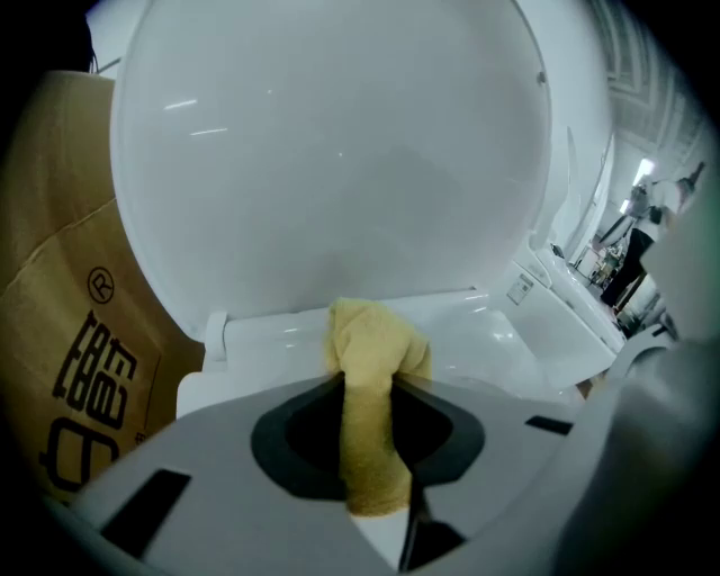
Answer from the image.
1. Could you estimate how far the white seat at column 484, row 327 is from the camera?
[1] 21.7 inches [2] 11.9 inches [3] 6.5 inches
[3]
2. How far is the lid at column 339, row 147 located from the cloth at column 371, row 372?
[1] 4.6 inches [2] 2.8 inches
[1]
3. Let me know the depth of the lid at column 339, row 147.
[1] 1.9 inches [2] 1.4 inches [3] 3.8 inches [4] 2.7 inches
[4]
